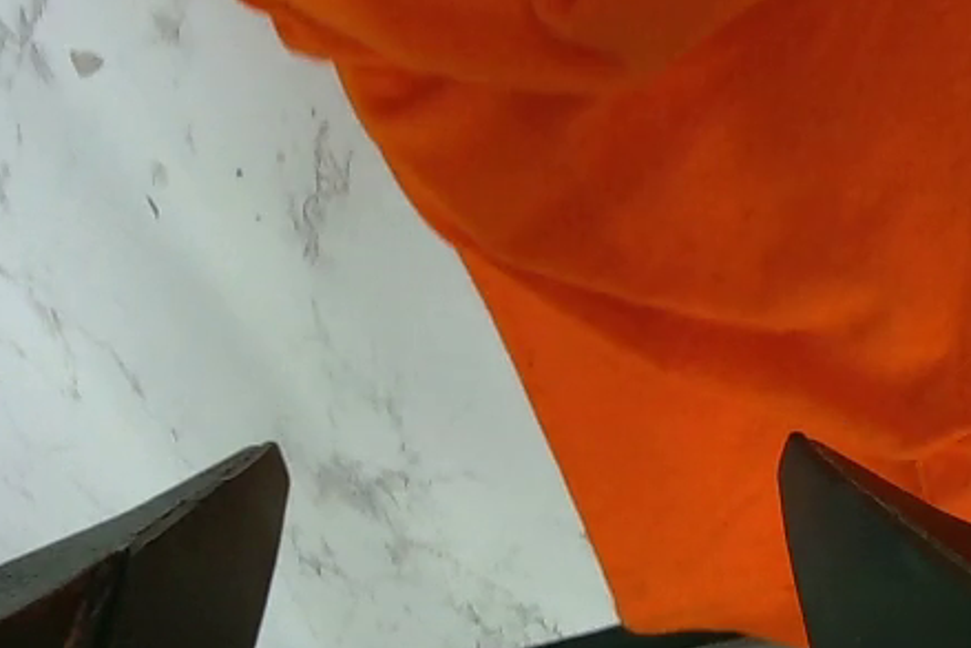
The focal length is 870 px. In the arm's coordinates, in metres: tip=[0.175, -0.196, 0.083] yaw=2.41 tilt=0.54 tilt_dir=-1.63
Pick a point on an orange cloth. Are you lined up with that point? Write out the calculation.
Orange cloth: at (821, 131)
Spot straight below the gripper: (620, 327)
Gap right in the picture ≈ 0.039 m
Gap up in the picture ≈ 0.048 m
Picture right, in the arm's axes = (cos(yaw), sin(yaw)) = (cos(2.41), sin(2.41)) = (-0.744, 0.668)
Picture up, in the arm's axes = (-sin(yaw), cos(yaw)) = (-0.668, -0.744)
Move = gap right × picture right + gap up × picture up = 0.039 × (-0.744, 0.668) + 0.048 × (-0.668, -0.744) = (-0.061, -0.010) m
Goal = tip + move = (0.175, -0.196) + (-0.061, -0.010) = (0.114, -0.206) m
Length of the move = √((-0.061)² + (-0.010)²) = 0.062 m
Lined up (within 0.02 m)? 0.062 ≥ 0.02, so no
